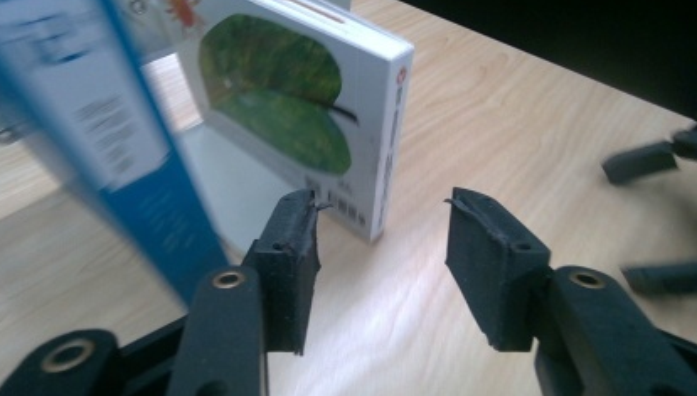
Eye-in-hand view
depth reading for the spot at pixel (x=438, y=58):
39 cm
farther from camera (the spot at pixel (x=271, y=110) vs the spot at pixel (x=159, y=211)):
the spot at pixel (x=271, y=110)
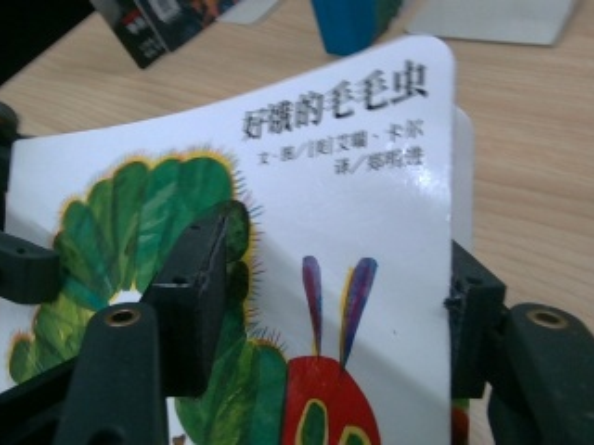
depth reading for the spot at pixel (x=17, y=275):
14 cm
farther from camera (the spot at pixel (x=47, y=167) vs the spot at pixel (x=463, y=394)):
the spot at pixel (x=47, y=167)
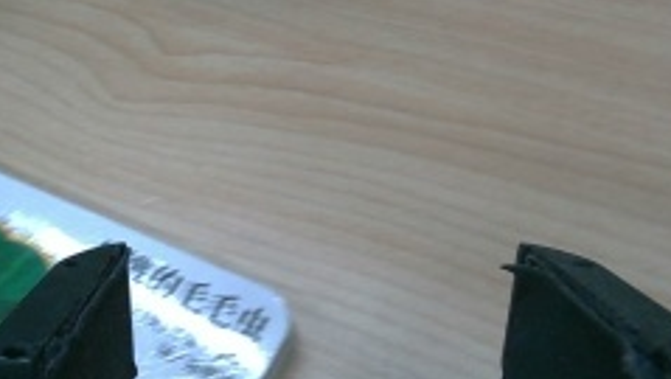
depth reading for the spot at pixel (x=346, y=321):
15 cm
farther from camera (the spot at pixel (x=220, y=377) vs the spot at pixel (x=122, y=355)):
the spot at pixel (x=220, y=377)
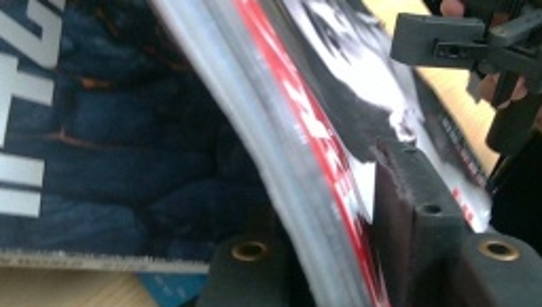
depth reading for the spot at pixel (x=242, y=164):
17 cm
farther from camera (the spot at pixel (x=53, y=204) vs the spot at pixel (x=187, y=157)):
the spot at pixel (x=187, y=157)
